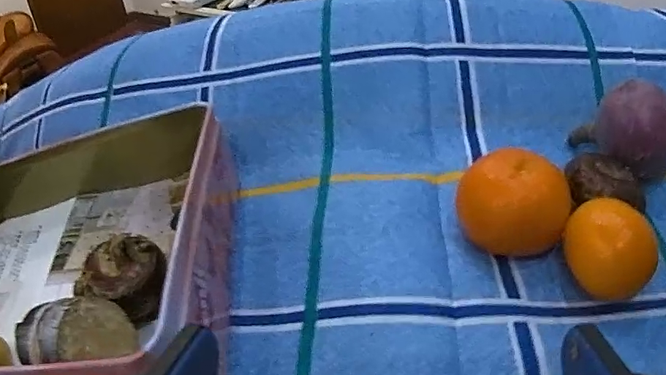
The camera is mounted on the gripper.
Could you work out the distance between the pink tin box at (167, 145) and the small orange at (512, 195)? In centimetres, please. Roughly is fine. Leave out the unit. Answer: 18
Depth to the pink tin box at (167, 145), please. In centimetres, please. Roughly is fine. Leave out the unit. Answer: 23
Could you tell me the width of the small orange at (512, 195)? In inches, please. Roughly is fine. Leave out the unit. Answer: 2
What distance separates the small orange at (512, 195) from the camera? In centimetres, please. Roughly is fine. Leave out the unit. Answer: 17
